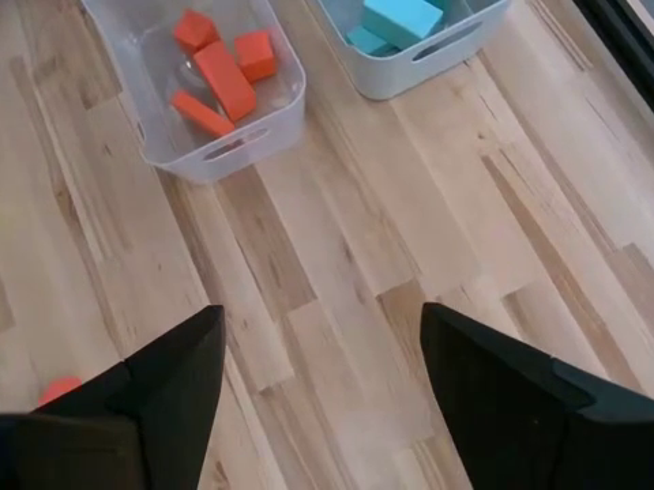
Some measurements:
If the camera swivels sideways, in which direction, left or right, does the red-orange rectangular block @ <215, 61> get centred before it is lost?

left

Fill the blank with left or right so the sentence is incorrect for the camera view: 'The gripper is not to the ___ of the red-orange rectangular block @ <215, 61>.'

right

